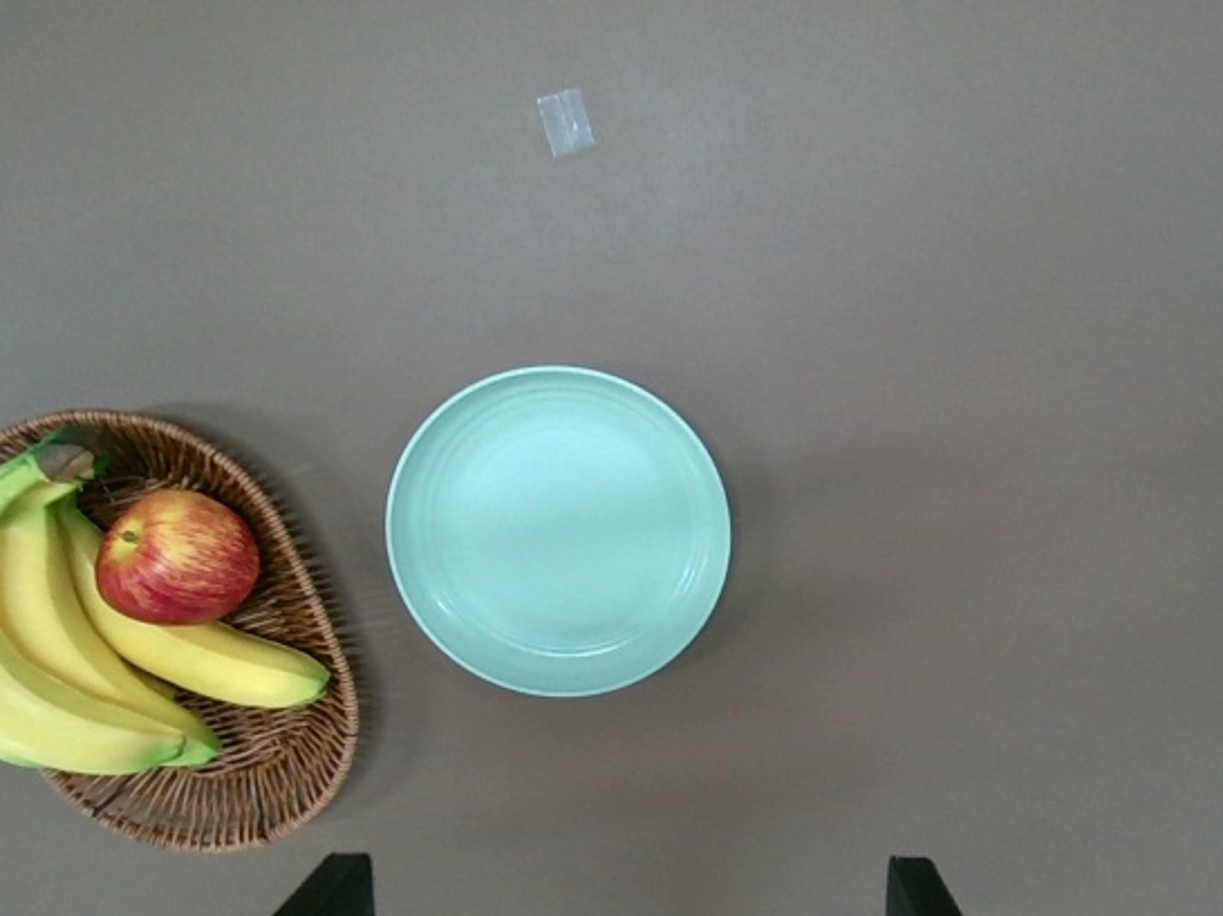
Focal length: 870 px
Operator: Does the pale mint-green plate at [561, 529] measure less than 10 centimetres from side to side? Reply YES or NO.
Robot: NO
Operator: Can you tell how far the brown wicker basket at [254, 793] is from the camera? Answer in cm. Roughly is fine. Number only.
Robot: 54
Operator: Tell me the distance from the viewpoint to the pale mint-green plate at [561, 529]. Answer in cm. Roughly is fine. Number only.
Robot: 52
Operator: I want to know how far the pale mint-green plate at [561, 529] is from the brown wicker basket at [254, 793]. Answer in cm. Roughly is fine. Number only.
Robot: 26
